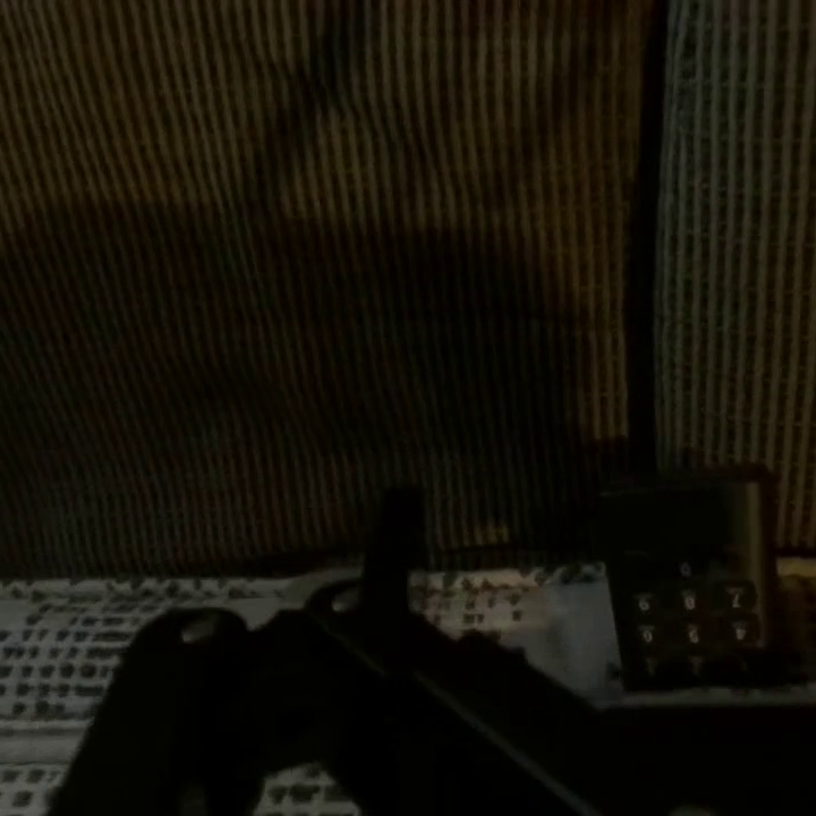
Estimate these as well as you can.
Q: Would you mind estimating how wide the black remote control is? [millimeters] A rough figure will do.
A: ~46 millimetres.
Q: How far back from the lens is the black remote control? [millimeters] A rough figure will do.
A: ~234 millimetres.
